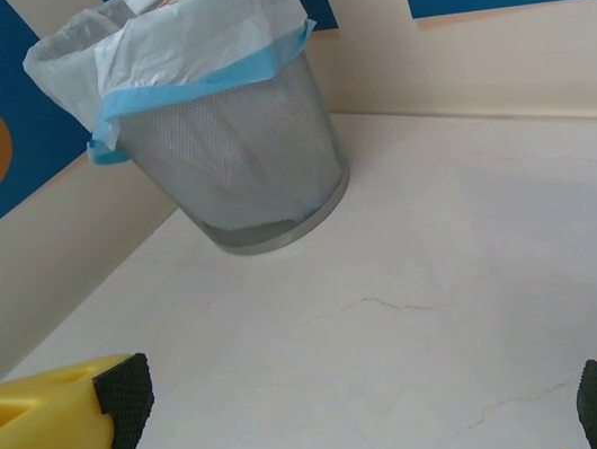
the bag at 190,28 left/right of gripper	left
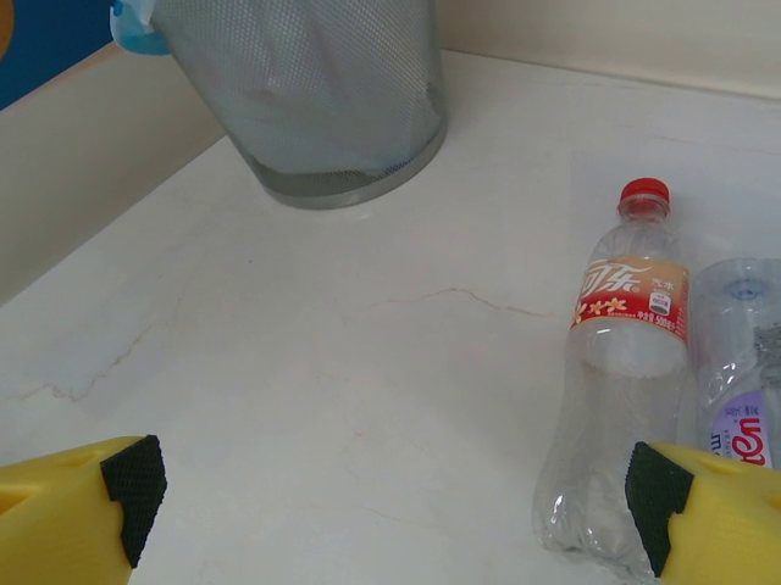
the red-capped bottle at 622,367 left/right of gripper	right
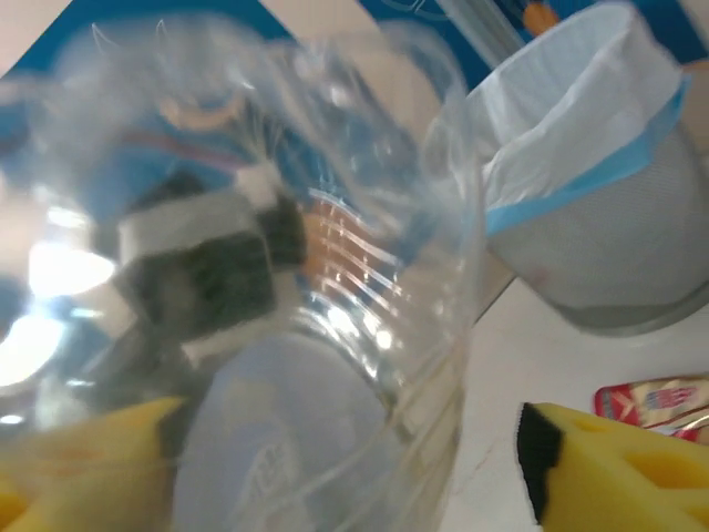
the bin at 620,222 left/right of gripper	right
